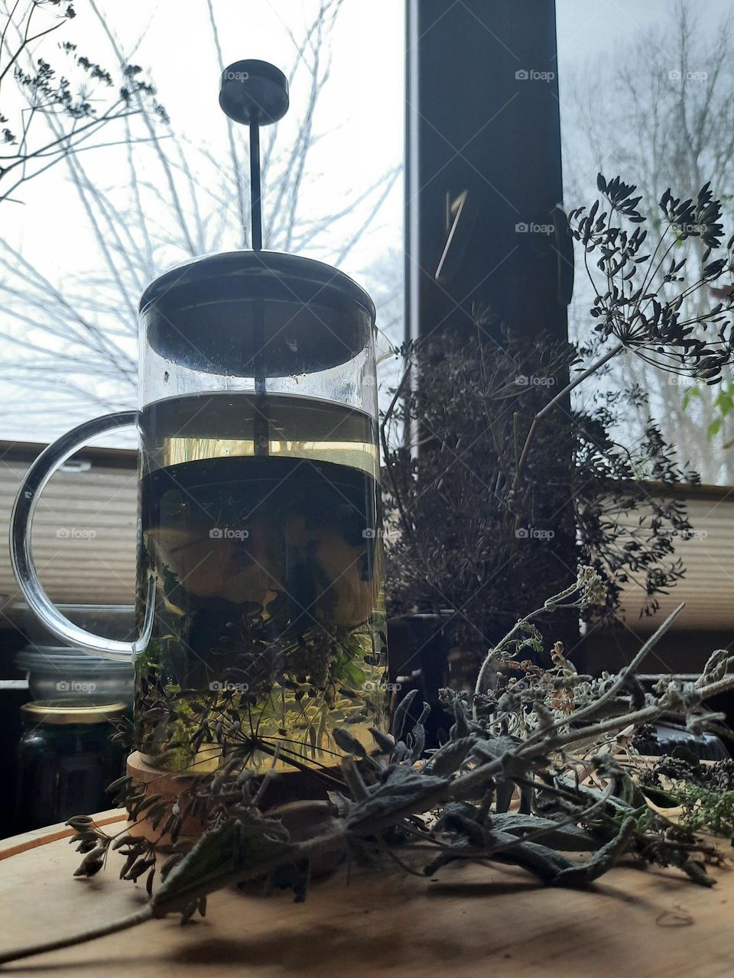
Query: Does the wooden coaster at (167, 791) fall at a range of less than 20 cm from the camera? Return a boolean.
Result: False
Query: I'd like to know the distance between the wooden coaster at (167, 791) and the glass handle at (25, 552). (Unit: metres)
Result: I get 0.130 m.
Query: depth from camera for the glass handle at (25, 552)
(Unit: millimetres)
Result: Approximately 431 mm.
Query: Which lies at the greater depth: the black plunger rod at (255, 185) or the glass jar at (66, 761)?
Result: It's the glass jar.
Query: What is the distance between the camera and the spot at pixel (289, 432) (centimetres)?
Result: The camera is 39.3 cm from the spot at pixel (289, 432).
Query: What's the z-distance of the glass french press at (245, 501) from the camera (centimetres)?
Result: It's 36.9 cm away.
